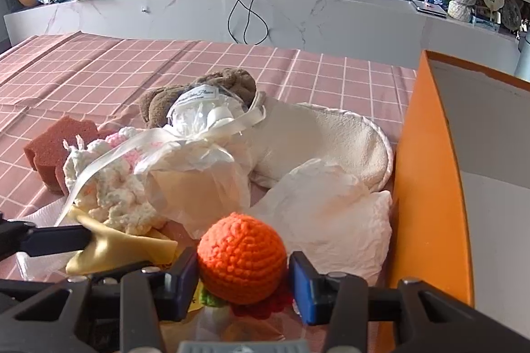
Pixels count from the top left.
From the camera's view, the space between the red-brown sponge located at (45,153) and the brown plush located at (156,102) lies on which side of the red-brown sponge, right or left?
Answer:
Right.
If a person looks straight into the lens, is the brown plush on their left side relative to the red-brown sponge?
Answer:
Yes.
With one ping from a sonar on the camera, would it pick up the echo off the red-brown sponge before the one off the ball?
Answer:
No.
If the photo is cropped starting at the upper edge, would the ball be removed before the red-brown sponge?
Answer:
No.
